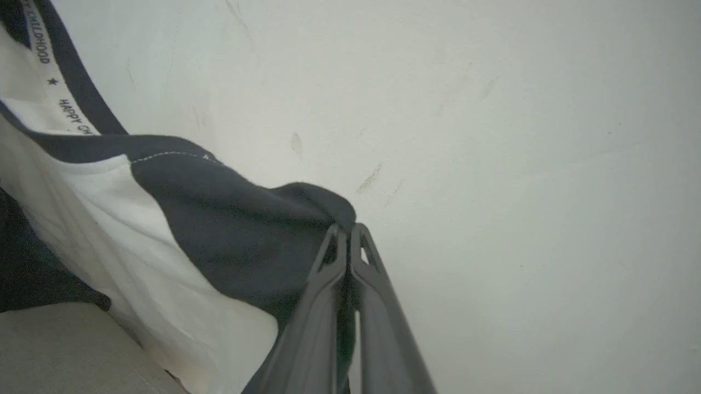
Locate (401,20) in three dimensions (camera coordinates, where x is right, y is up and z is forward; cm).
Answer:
(2.9, 9.5, 14.4)

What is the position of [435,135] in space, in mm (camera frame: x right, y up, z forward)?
(50, 34, 155)

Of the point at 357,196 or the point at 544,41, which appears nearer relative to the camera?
the point at 544,41

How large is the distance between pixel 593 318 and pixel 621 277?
0.098ft

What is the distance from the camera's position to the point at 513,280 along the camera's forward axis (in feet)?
0.530

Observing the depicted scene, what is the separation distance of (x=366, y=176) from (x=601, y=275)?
0.472ft

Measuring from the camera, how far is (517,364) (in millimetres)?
176

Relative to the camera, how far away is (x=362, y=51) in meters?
0.156

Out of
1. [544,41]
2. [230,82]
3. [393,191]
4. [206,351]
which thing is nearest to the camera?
[544,41]

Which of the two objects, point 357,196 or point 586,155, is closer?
point 586,155

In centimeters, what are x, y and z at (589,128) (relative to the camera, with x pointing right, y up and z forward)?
(11.8, 3.3, 12.8)

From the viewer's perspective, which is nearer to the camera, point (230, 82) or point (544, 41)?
point (544, 41)

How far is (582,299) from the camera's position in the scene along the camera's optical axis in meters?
0.150

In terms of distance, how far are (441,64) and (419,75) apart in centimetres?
1.3

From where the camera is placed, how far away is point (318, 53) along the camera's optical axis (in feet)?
0.543

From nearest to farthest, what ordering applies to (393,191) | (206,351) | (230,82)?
(393,191), (230,82), (206,351)

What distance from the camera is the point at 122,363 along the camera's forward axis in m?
0.299

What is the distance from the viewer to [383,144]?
16.7 cm

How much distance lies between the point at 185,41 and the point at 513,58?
0.220 meters

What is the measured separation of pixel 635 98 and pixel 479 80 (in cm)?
7.0

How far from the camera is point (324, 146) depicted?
0.598 feet

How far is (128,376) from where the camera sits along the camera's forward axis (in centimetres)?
28.7

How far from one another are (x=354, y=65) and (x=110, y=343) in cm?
41.3
